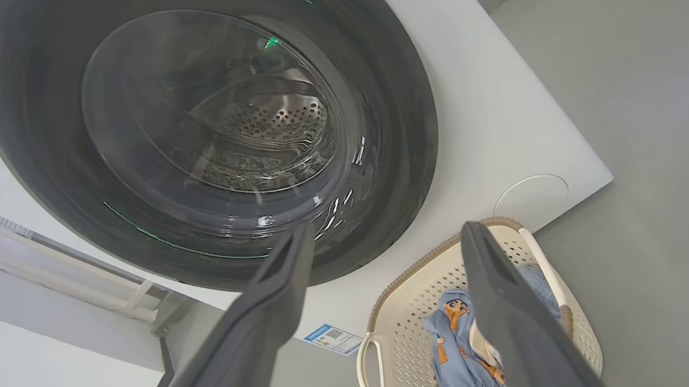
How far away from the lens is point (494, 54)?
0.396 metres

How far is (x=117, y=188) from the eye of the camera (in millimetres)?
491

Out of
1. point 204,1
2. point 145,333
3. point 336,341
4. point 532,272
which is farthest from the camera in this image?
point 145,333

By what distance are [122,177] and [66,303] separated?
1655mm

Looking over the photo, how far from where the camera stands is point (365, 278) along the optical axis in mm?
617

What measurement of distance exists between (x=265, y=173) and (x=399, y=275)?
271 millimetres

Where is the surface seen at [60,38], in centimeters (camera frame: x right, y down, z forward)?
(-26.2, -14.3, 36.1)

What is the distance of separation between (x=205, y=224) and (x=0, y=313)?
1.338 metres

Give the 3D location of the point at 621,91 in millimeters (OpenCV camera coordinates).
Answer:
(475, -177, 599)

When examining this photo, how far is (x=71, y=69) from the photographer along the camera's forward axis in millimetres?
390

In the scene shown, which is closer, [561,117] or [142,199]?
[561,117]

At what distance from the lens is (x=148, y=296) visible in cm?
194.0

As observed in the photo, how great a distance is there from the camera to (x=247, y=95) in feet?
1.521

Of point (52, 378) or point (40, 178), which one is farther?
point (52, 378)

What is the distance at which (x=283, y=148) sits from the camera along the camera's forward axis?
0.519m

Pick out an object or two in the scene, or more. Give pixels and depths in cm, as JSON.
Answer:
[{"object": "door", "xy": [27, 49], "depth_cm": 35.9}]

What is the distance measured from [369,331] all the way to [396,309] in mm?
60

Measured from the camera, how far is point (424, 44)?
390 millimetres
